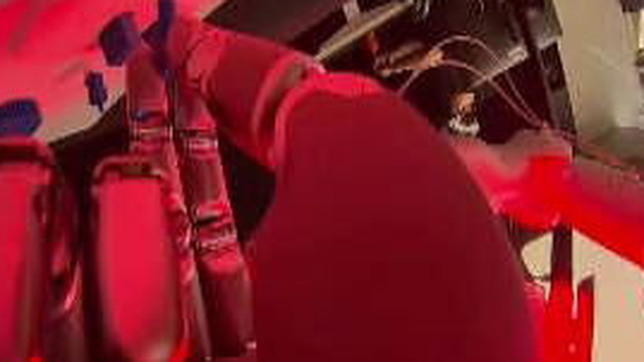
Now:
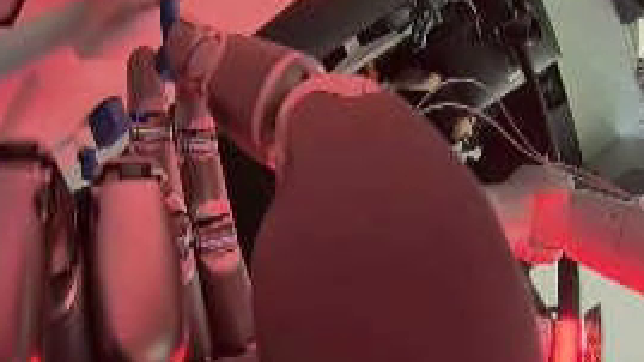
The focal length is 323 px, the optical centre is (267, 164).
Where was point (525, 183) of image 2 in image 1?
[524, 146]
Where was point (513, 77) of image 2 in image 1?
[514, 52]
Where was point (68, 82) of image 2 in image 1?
out of view
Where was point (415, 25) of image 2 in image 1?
out of view
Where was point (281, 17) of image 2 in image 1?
out of view
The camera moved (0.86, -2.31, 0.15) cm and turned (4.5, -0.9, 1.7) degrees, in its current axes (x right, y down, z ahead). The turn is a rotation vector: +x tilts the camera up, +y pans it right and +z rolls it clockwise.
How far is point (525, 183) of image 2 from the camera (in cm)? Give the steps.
Match in image 1: (524, 146)
Lens distortion: too large to triangulate
Depth by eye ≈ 39.5 cm
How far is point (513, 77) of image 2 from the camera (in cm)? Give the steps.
Match in image 1: (514, 52)
Lens distortion: too large to triangulate
Depth by eye ≈ 115.0 cm
